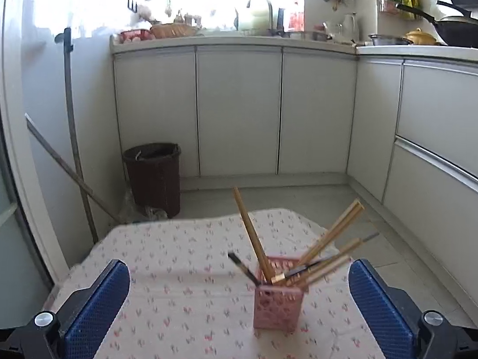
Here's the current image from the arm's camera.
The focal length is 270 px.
(1) Can you tell whether the white cabinet fronts is broader than 0.3 m? Write 1 for yes and 0 for no.
Solution: 1
(2) Any idea how far the dark brown round bin at pixel (154,177) is from the white cabinet fronts at pixel (239,111)? I need it in m. Roughly is fine.
Solution: 0.51 m
(3) Of the dark brown round bin and the pink perforated plastic square holder, which is a longer way from the camera?
Solution: the dark brown round bin
(4) How far from the camera would you say the white cabinet fronts is? I need it in m. Roughly is fine.
Solution: 1.26 m
